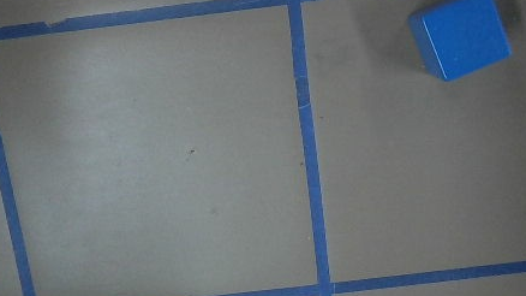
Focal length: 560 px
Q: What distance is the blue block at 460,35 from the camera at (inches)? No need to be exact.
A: 15in, roughly.
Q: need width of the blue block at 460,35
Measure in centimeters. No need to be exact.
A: Looks like 6cm.
